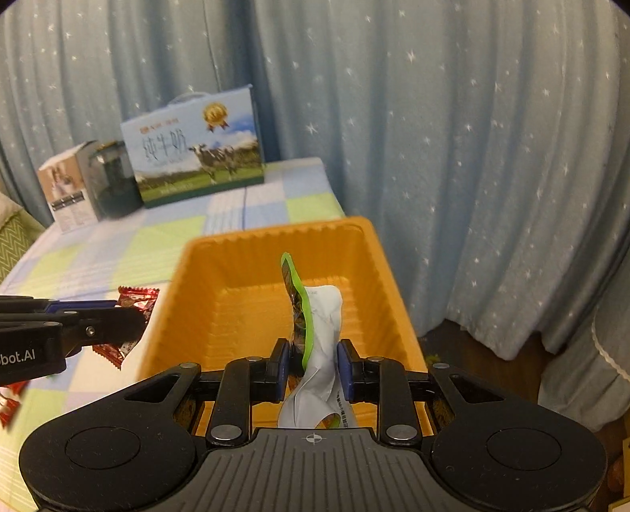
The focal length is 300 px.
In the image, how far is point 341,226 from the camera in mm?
337

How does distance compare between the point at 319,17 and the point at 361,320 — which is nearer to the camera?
the point at 361,320

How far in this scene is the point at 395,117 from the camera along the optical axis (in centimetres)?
66.2

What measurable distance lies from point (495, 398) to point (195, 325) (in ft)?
0.915

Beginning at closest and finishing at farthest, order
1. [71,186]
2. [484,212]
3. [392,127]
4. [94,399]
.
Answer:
[94,399] < [71,186] < [392,127] < [484,212]

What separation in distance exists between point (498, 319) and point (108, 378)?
3.795 feet

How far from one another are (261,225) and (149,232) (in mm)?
222

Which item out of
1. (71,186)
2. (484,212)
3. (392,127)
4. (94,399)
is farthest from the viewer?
(484,212)

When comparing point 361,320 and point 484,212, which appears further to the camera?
point 484,212

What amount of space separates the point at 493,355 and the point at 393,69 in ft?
3.575

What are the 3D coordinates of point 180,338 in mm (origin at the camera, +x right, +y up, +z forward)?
(-125, -75, 251)

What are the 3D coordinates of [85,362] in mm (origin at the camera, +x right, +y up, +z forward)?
(-285, -126, 274)

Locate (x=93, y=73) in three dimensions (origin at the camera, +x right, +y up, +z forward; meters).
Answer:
(-0.717, 0.612, 0.641)

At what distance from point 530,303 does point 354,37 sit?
958 mm

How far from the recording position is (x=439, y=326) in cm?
115.9

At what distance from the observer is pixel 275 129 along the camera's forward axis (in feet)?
2.346

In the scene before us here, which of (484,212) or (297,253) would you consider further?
(484,212)

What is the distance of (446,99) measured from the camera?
23.64 inches

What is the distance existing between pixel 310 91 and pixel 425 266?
23.74 inches

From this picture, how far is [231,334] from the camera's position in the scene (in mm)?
304

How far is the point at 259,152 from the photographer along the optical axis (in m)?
0.565

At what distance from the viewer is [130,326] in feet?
0.458

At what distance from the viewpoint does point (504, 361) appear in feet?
3.257
